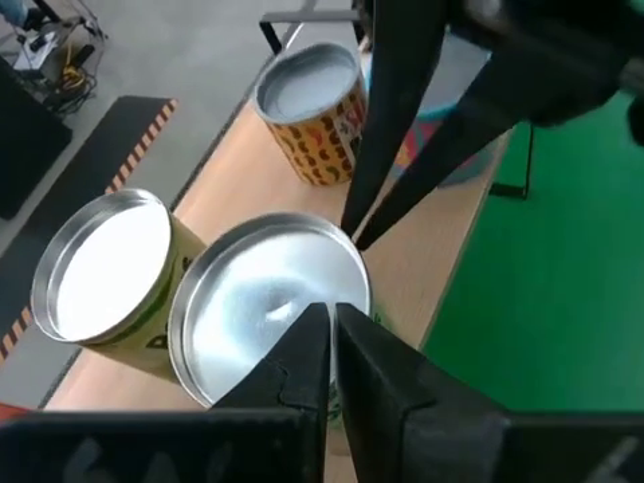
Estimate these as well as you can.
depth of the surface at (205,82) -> 2.20 m.
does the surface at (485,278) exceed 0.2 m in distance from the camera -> Yes.
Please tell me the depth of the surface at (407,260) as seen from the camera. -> 0.23 m.
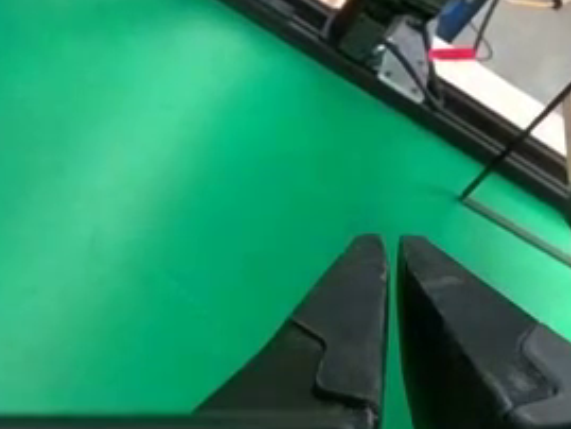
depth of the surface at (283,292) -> 0.47 m.
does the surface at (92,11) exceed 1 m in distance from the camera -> No.
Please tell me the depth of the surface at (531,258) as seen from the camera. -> 0.62 m.
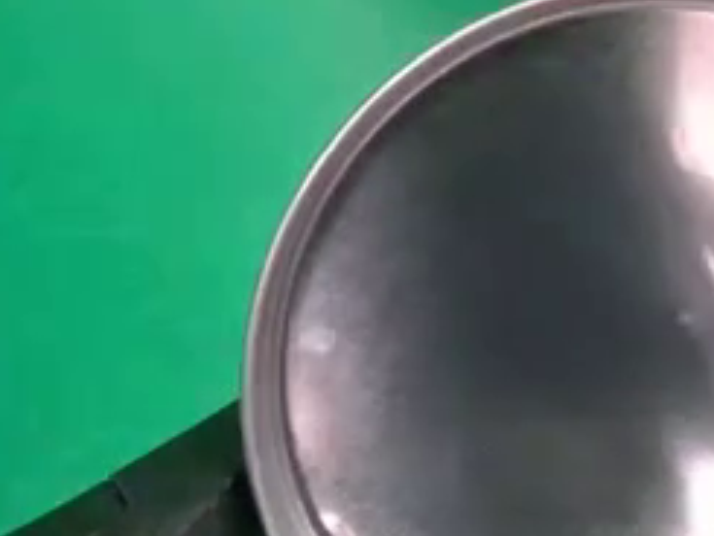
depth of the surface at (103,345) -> 0.37 m.
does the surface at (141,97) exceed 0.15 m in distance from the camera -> Yes.
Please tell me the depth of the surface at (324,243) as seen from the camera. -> 0.09 m.
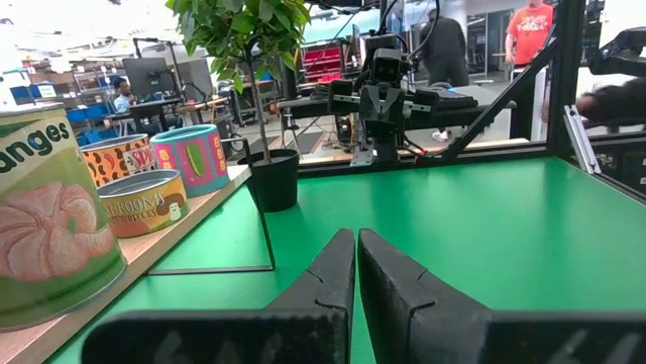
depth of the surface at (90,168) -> 0.29 m.
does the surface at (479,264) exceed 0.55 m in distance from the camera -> No.
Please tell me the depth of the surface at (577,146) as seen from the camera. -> 0.65 m.
